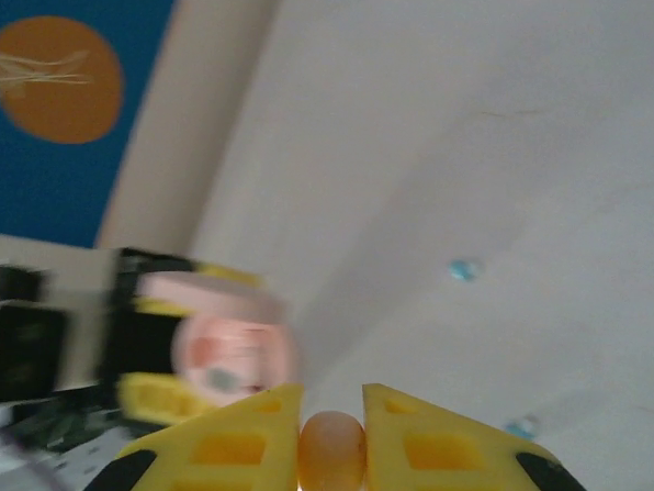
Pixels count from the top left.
Input: distance from camera to the surface at (x=159, y=322) in millimeters? No need to be exact.
Output: I'd say 221 mm.
Input: Please report the distance between the lens and the surface at (x=286, y=466). Answer in millimeters. No need to be exact.
Output: About 60 mm from the camera.
Input: Hey, which is nearer the camera, the surface at (x=0, y=40) or the surface at (x=249, y=37)?
Output: The surface at (x=0, y=40) is closer to the camera.
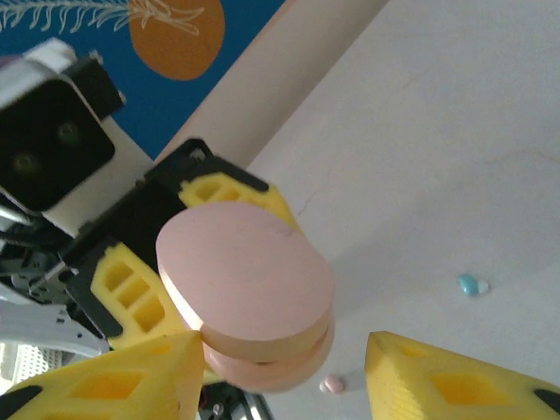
Input: distance from camera to the surface at (x=225, y=214) in millimeters? No need to be exact.
Output: I'd say 121 mm.
Input: Please report the distance between the lens and the surface at (x=428, y=174). Answer in millimeters. No need to be exact.
Output: About 456 mm from the camera.
Input: Hey, which is nearer the camera, the surface at (x=412, y=280) or the surface at (x=13, y=393)?
Output: The surface at (x=13, y=393) is closer to the camera.
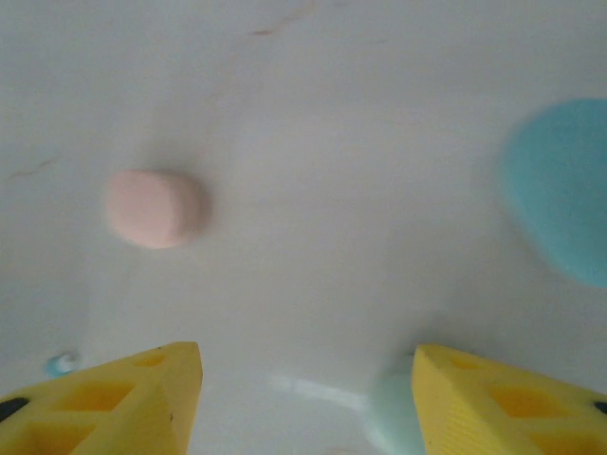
Input: distance from camera to the surface at (x=281, y=114) in millimeters? No need to be exact.
Output: I'd say 180 mm.
Input: Please report the distance between the lens and the surface at (x=55, y=132). Answer in millimeters. No need to be exact.
Output: About 267 mm from the camera.
Input: Hey, which is nearer the camera, the surface at (x=91, y=229) or the surface at (x=574, y=211)?
Output: The surface at (x=574, y=211) is closer to the camera.
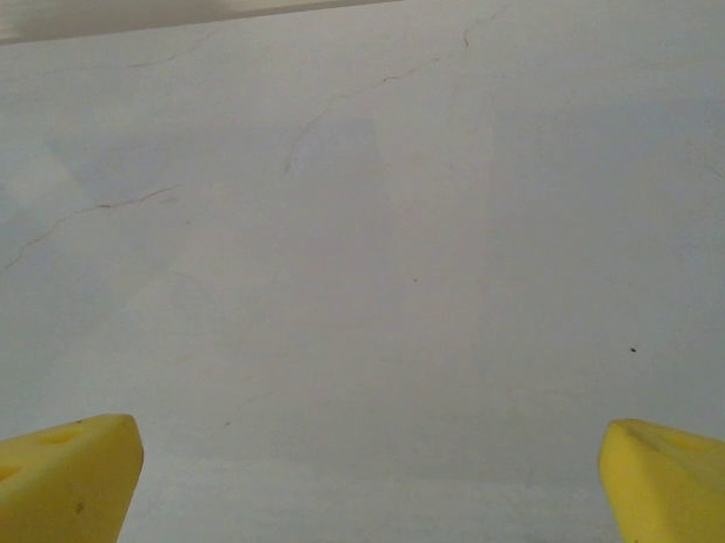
Input: distance from camera to the surface at (x=391, y=488) in millimeters? No need to be exact.
Output: I'd say 148 mm.
Input: Please report the distance between the lens and the surface at (x=473, y=49). Answer in millimeters. No need to be exact.
Output: About 308 mm from the camera.
Input: Hey, which is nearer the camera, the surface at (x=616, y=20) or the surface at (x=125, y=25)?
Output: The surface at (x=616, y=20) is closer to the camera.
